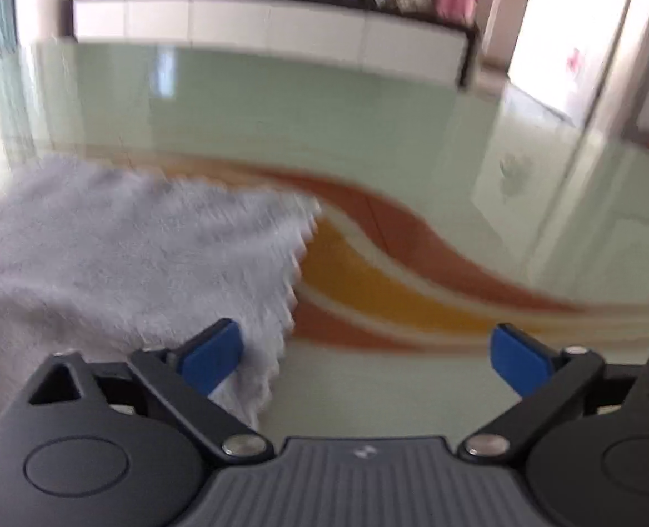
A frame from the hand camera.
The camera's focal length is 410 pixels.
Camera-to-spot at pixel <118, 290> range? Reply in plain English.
Roughly 17.7 centimeters from the viewpoint.
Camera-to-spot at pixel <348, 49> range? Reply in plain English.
Roughly 141.7 centimeters from the viewpoint.
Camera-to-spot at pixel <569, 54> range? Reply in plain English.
Roughly 187.0 centimeters from the viewpoint.
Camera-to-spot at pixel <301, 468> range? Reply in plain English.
Roughly 5.8 centimeters from the viewpoint.
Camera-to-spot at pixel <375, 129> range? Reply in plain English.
Roughly 34.4 centimeters from the viewpoint.
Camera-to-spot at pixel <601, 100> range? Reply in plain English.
Roughly 171.6 centimeters from the viewpoint.
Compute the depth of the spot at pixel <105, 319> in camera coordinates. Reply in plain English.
16.3 centimeters, roughly.
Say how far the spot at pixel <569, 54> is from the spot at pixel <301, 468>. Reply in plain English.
That's roughly 261.7 centimeters.
